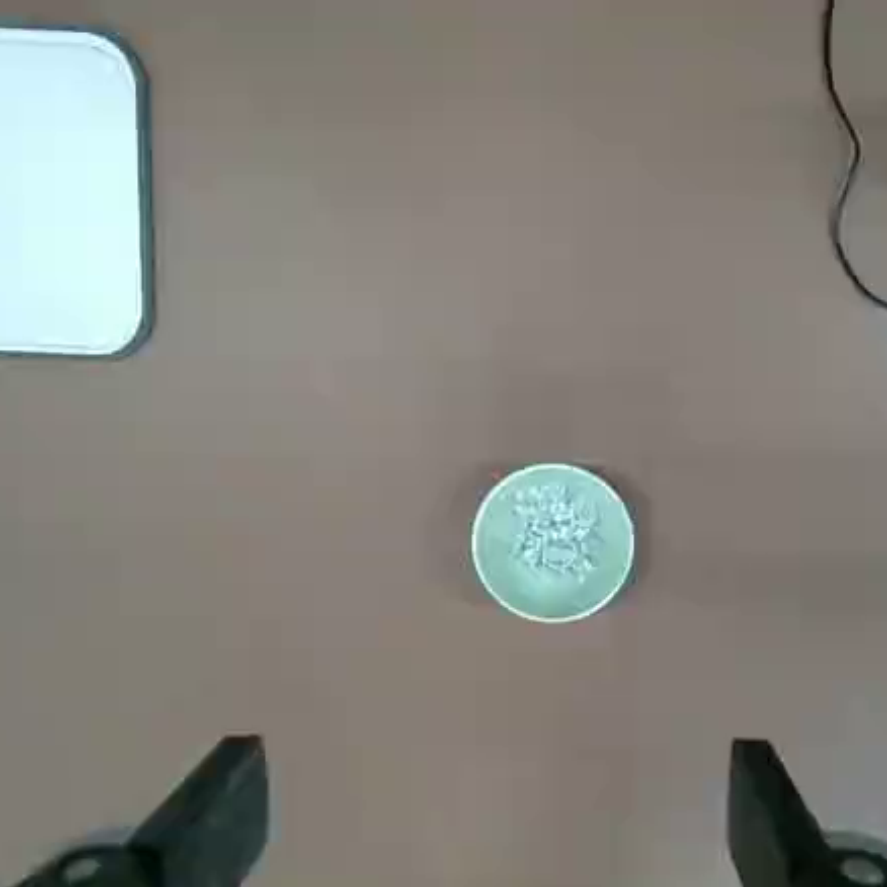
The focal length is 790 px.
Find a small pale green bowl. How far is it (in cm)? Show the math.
Pixel: (537, 596)
Edges: (470, 543), (632, 543)
Apparent span = 632 − 470 = 162 px
True span ≈ 12.5 cm
Distance from the camera = focal length × true span ÷ apparent span = 790 × 12.5 ÷ 162 = 61.0 cm
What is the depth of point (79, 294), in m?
0.616
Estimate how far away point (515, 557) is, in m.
0.625
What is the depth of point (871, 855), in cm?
9.8
